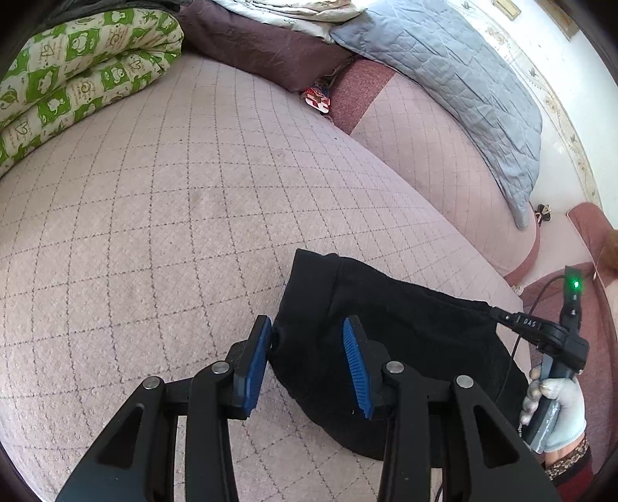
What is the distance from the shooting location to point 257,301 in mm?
179

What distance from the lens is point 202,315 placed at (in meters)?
0.151

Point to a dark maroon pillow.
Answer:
[263,46]

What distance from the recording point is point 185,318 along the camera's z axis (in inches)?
5.67

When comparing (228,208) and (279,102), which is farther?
(279,102)

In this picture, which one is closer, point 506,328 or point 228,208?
point 228,208

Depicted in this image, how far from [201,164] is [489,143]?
0.581 meters

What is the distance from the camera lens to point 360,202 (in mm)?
318

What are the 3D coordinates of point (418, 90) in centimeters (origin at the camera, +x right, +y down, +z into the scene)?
(24.9, -38.1, 39.6)

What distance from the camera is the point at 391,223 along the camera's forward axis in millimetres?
334

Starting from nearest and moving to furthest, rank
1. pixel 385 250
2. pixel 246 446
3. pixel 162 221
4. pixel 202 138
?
1. pixel 246 446
2. pixel 162 221
3. pixel 202 138
4. pixel 385 250

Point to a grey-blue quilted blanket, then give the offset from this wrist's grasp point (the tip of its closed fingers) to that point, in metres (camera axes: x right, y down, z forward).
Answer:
(456,81), offset (0.313, -0.411, 0.194)

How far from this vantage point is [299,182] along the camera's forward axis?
276 mm

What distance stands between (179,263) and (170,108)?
23.6 centimetres

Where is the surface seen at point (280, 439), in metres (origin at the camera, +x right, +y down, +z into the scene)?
(-0.019, 0.124, 0.129)

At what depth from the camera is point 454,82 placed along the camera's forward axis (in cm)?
32.8

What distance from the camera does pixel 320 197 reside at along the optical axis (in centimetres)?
28.1

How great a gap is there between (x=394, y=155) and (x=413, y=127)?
0.082m

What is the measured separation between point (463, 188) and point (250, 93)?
1.669 ft

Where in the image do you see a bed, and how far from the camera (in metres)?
[162, 201], 0.174 metres
